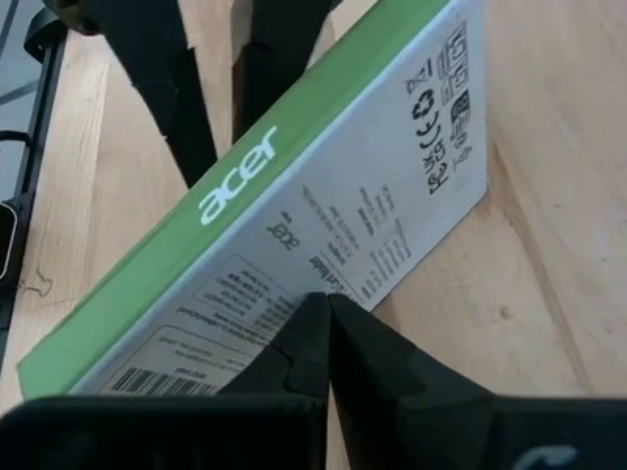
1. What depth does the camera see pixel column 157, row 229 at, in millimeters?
Somewhere near 82 mm.
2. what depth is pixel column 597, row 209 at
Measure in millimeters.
Pixel column 597, row 209 sits about 140 mm away.
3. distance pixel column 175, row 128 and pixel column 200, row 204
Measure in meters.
Roughly 0.029 m in a straight line.
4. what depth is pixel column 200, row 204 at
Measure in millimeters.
Approximately 80 mm.
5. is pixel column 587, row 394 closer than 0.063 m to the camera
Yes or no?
No.
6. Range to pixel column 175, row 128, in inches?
3.9 in, roughly.
